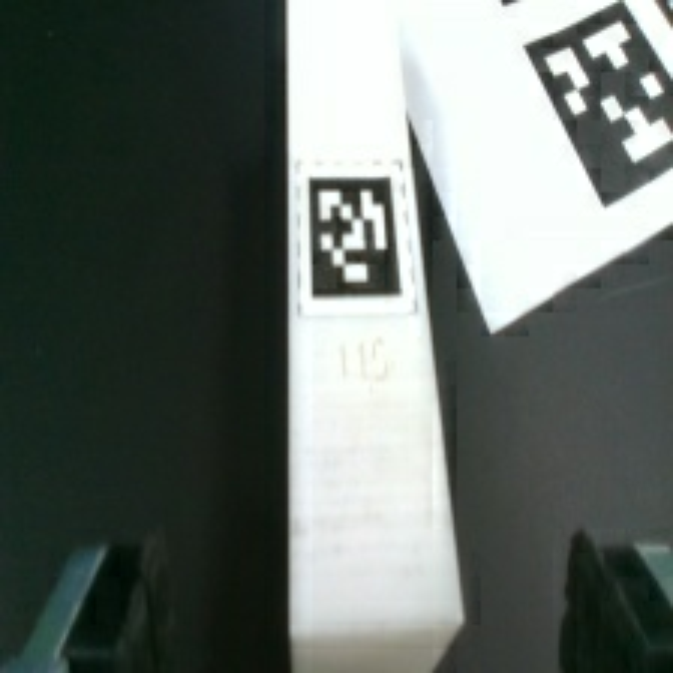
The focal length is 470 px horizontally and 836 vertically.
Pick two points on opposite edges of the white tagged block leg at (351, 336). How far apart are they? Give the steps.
True size ~ 2.9 cm
Edges: (289, 336), (428, 336)
Apparent size = 428 - 289 = 139 px
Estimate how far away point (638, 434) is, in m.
0.132
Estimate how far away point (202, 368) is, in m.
0.131
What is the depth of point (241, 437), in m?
0.125
